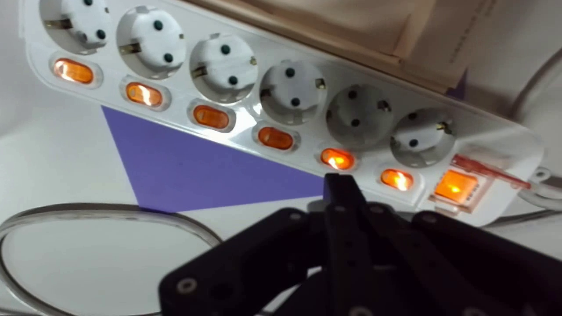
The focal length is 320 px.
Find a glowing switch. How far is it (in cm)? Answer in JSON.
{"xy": [337, 158], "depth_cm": 20.6}
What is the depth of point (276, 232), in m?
0.110
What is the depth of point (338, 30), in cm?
20.6
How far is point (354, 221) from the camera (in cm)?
11.9
